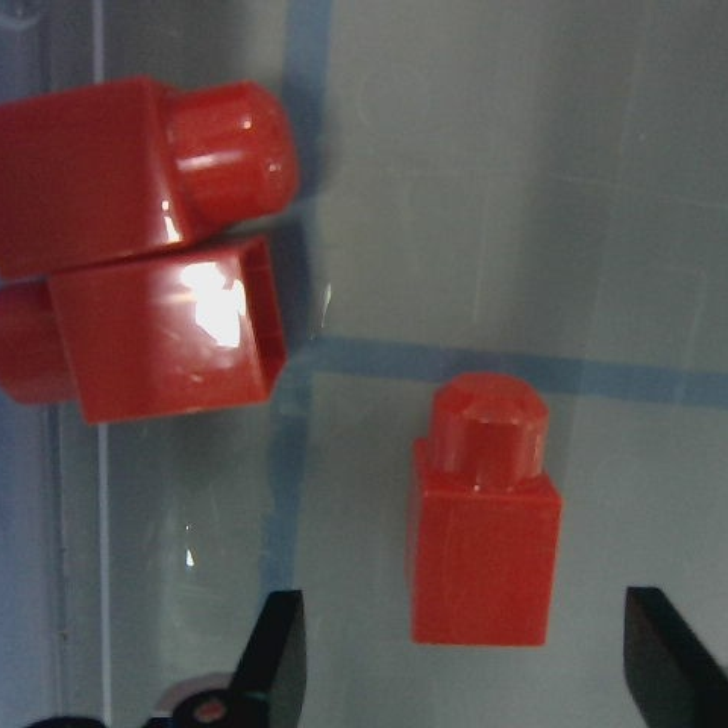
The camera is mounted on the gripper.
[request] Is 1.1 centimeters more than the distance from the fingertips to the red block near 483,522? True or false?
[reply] false
